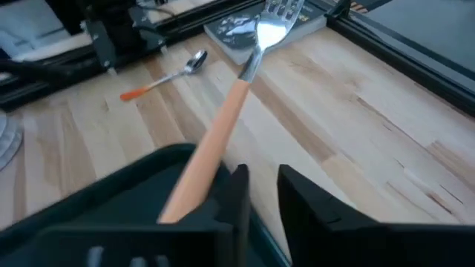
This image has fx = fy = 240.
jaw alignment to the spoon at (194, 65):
left 10.0 centimetres / up 2.2 centimetres
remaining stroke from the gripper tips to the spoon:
37.0 centimetres
